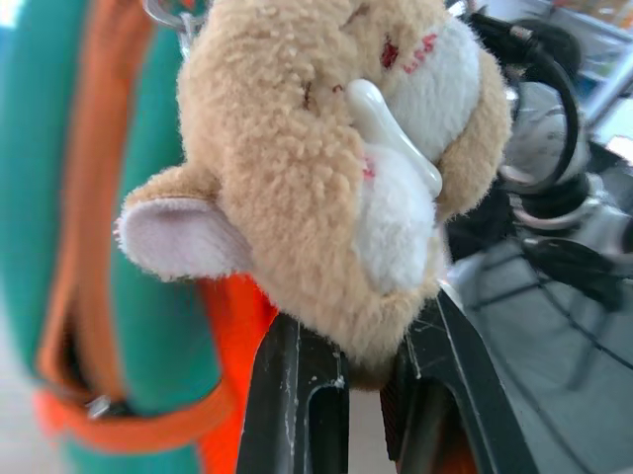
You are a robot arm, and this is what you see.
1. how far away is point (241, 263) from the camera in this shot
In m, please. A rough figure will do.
~0.07 meters
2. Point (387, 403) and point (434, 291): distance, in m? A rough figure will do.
~0.02 meters
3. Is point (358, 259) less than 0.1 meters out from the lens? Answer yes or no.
yes
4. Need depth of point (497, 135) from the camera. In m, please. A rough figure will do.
~0.08 meters
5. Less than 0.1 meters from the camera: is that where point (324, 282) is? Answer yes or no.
yes
